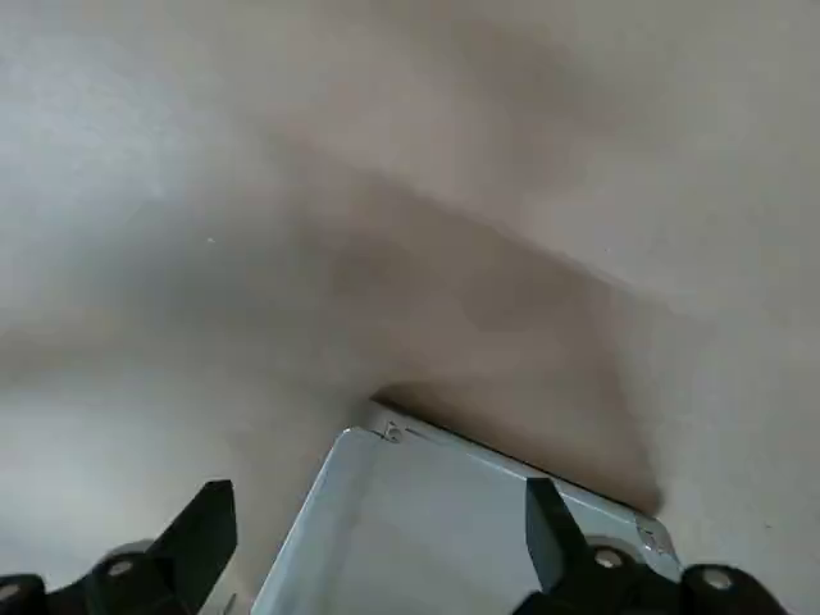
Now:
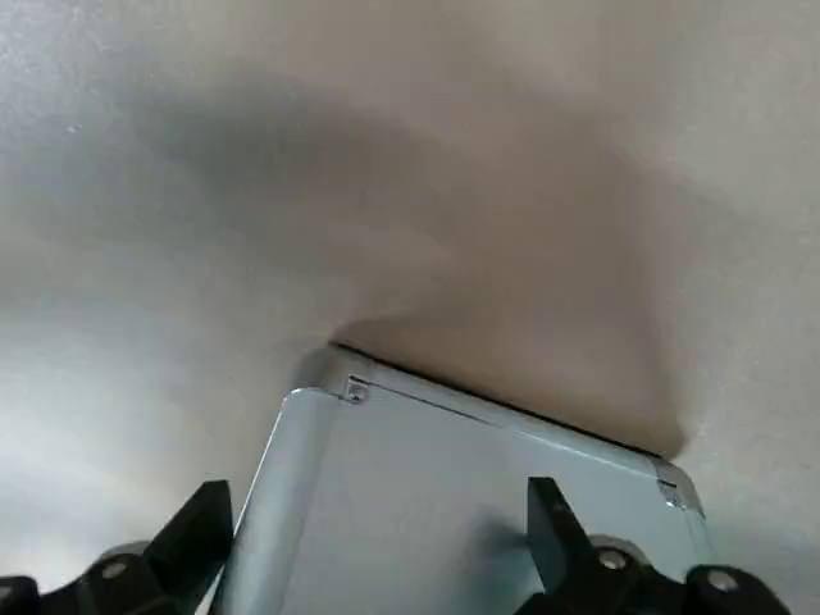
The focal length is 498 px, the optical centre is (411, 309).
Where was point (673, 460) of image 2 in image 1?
[654, 515]
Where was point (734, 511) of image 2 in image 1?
hidden
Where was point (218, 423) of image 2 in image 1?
[268, 466]
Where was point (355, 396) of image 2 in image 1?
[393, 437]
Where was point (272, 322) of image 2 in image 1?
[329, 379]
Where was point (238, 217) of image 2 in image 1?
[317, 298]
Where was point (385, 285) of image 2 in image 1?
[420, 354]
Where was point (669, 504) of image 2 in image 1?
[647, 547]
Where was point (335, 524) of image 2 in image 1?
[377, 529]
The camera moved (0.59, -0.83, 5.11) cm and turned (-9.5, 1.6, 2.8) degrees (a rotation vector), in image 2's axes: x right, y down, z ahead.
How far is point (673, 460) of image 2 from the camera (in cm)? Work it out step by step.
In image 1: (654, 515)
Lens distortion: small
Without the rotation = (654, 515) rotated by (9.5, -1.6, -2.8) degrees = (633, 411)
Parallax in y = 411 - 460 = -49 px
Pixels from centre = 411 - 309 = 102 px
Depth = (focal length * move down - pixels from centre * move ahead) / parallax = (498 * (-0.83) - 102 * 5.11) / (-49) = (-413.34 - 521.22) / (-49) = -934.56 / (-49) = 19.1 cm
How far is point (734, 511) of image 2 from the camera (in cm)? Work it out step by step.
In image 1: hidden, so can't triangulate
Depth: about 21.8 cm
